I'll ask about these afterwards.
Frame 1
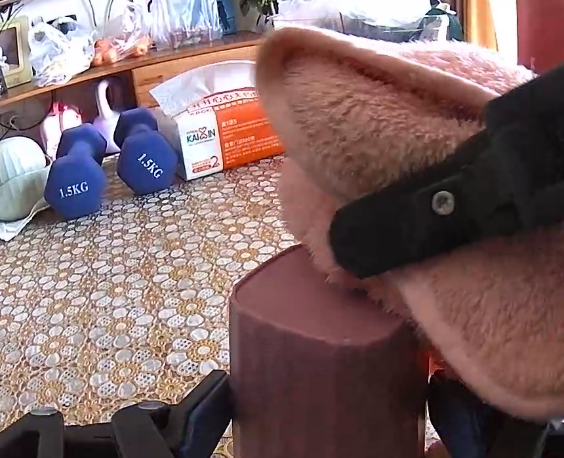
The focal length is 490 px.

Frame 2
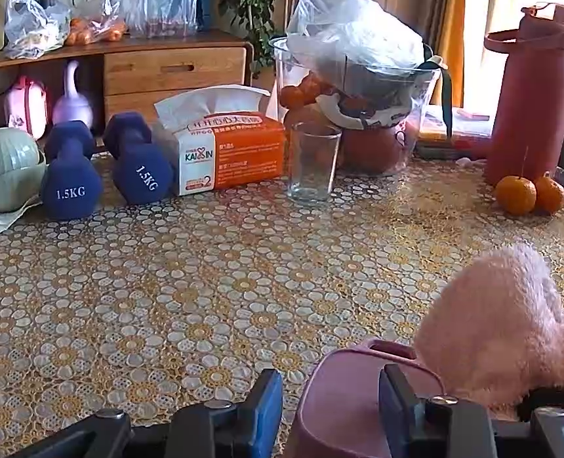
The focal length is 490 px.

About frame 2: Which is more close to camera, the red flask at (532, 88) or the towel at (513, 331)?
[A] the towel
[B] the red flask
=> A
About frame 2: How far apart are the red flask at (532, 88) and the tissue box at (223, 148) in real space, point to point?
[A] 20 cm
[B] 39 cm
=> B
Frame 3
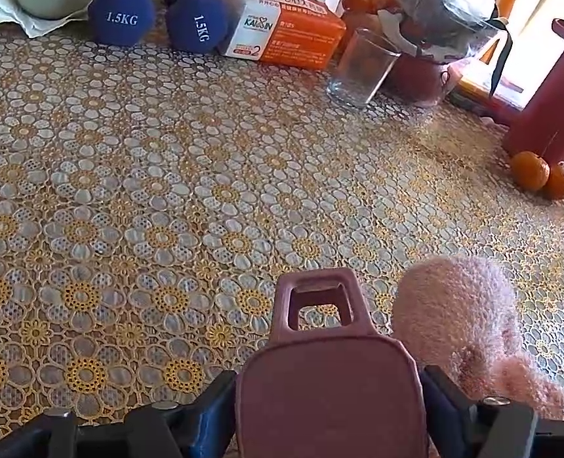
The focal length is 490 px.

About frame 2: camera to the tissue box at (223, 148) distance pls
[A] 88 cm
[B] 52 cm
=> B
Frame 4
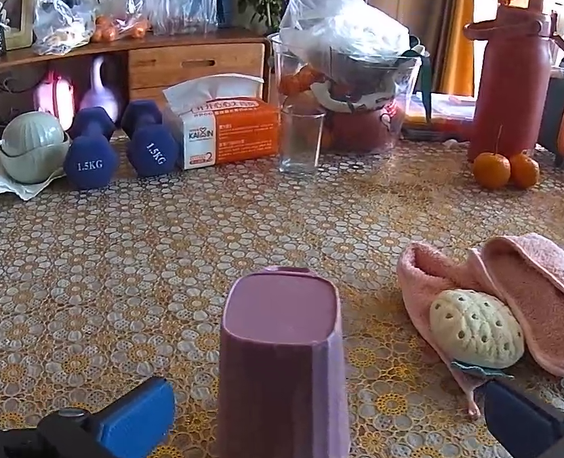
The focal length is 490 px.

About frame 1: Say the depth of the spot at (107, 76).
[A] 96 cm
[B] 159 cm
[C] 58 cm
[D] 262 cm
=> B
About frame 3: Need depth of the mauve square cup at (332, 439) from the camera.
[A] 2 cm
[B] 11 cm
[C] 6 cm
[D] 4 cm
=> B
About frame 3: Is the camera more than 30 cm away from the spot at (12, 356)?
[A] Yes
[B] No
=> B
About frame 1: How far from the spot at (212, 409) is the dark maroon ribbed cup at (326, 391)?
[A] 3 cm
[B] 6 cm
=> A
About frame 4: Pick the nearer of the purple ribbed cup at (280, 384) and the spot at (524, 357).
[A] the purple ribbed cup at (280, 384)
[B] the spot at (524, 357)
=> A
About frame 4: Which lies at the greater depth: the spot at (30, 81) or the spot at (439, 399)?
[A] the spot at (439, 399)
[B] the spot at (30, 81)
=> B
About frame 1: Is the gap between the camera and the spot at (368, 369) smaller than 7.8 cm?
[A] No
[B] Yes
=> A
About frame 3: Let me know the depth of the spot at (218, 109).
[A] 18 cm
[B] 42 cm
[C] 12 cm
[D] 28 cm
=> B
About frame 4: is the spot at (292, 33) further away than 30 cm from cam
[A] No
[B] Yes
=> B
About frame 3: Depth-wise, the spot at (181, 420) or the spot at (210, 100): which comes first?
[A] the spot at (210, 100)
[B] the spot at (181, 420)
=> B
